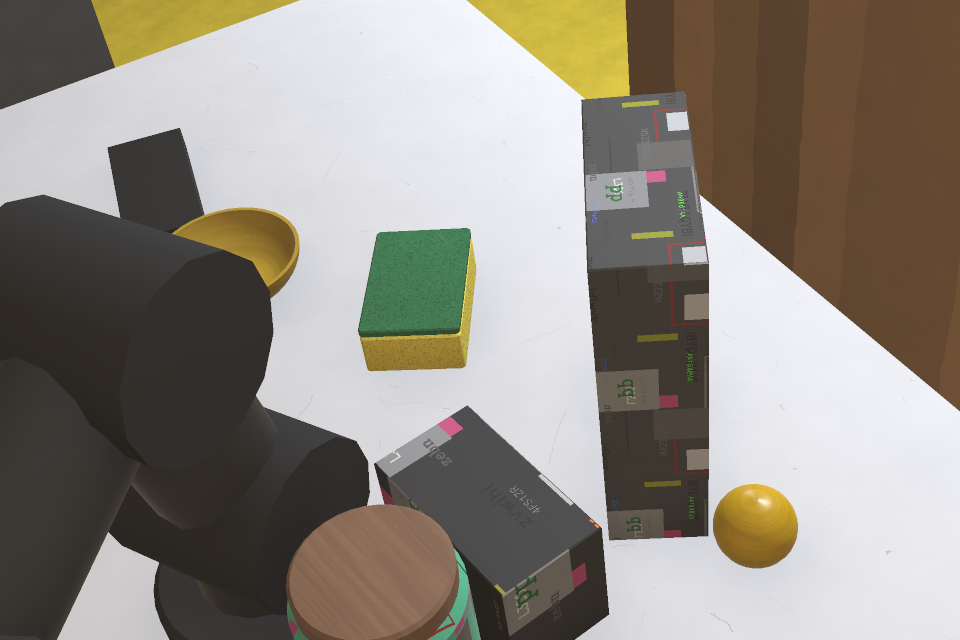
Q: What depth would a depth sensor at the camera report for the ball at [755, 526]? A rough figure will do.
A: ~723 millimeters
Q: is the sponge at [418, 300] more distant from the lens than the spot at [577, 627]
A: Yes
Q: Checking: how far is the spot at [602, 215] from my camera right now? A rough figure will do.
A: ~665 millimeters
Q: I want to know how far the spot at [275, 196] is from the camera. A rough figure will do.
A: ~1073 millimeters
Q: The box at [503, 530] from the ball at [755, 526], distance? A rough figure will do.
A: ~143 millimeters
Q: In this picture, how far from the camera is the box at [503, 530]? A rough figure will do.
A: ~694 millimeters
